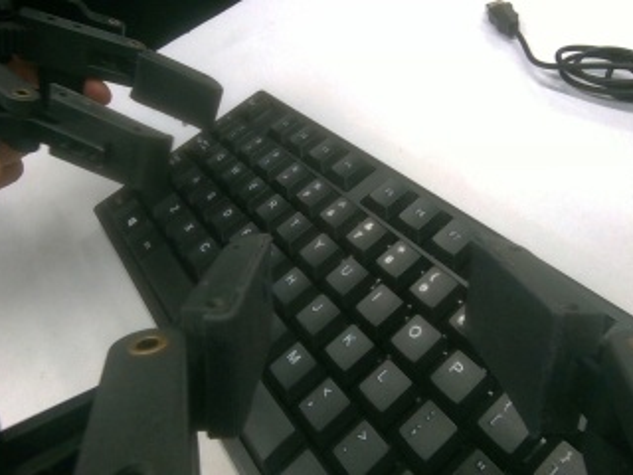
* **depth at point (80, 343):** 216 mm
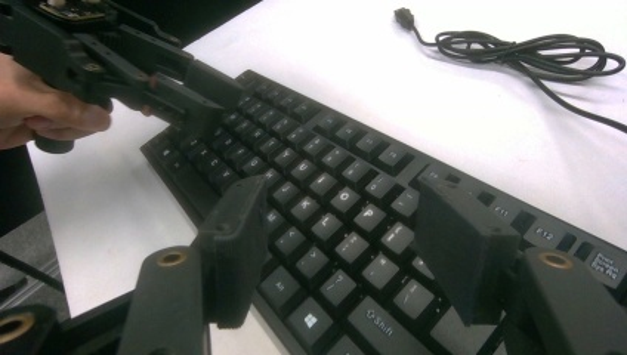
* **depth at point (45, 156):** 349 mm
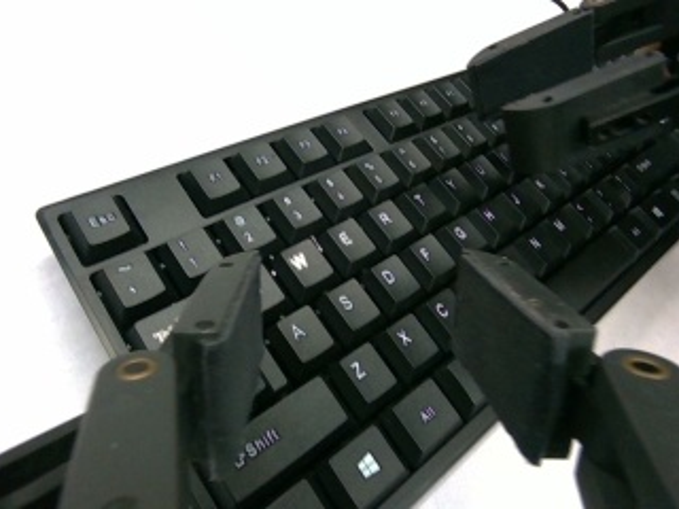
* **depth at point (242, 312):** 81 mm
